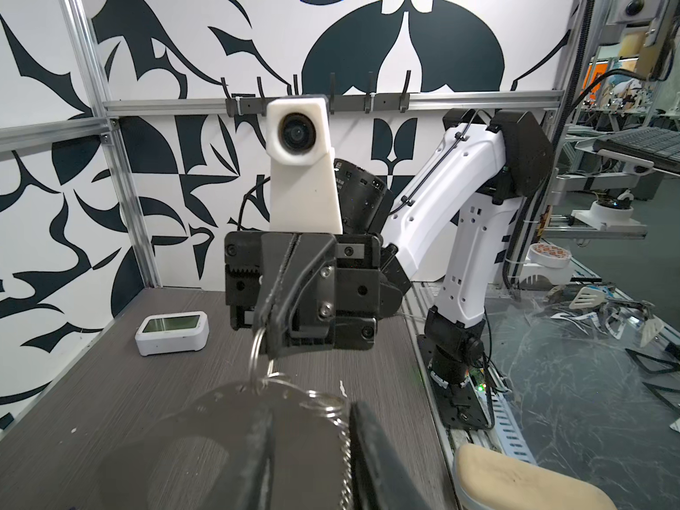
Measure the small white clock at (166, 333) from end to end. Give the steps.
Physical size ~ 14.6 cm
Edge pixels: (135, 337), (208, 329)
Size in the image = sqrt((208 - 135)**2 + (337 - 329)**2) = 73 px
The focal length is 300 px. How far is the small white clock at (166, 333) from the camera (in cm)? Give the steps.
Distance = focal length * physical size / size in the image = 300 * 14.6 / 73 = 60.0 cm
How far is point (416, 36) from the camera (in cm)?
60.6
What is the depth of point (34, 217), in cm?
57.0
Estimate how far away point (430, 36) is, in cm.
60.4
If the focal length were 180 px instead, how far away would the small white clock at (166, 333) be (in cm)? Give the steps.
Distance = focal length * physical size / size in the image = 180 * 14.6 / 73 = 36.0 cm
